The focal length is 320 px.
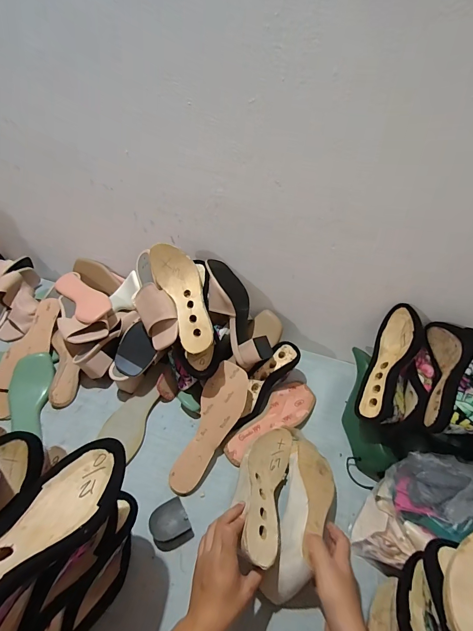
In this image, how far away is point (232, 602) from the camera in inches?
14.95

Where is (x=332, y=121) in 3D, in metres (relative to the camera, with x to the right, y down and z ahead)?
(0.147, -0.298, 0.494)

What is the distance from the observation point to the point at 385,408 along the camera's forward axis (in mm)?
540

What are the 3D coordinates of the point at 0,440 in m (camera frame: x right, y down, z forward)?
(-0.274, 0.145, 0.373)

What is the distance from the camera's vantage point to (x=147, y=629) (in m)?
0.435

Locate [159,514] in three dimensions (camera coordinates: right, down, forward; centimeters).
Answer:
(-12.2, 31.6, 50.9)

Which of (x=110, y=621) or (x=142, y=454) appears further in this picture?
(x=142, y=454)

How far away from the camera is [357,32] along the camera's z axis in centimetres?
42.5

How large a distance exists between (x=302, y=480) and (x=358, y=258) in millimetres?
413

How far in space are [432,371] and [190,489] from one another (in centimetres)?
48.9

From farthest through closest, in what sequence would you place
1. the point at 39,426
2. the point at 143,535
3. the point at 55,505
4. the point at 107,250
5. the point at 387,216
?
the point at 107,250
the point at 39,426
the point at 387,216
the point at 143,535
the point at 55,505

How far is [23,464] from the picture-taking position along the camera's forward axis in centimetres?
36.9

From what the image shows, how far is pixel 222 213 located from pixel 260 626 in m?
0.665

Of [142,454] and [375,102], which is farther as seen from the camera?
[142,454]

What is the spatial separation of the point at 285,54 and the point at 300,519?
26.27 inches

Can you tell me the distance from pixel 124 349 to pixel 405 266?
584 millimetres

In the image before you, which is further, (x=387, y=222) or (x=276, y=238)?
(x=276, y=238)

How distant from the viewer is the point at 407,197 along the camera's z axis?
22.15 inches

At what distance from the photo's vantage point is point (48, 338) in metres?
0.738

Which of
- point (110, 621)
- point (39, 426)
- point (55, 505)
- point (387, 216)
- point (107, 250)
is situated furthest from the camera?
point (107, 250)

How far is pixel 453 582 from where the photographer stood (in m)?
0.306

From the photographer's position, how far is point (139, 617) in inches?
17.46

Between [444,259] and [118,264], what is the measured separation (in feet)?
2.345
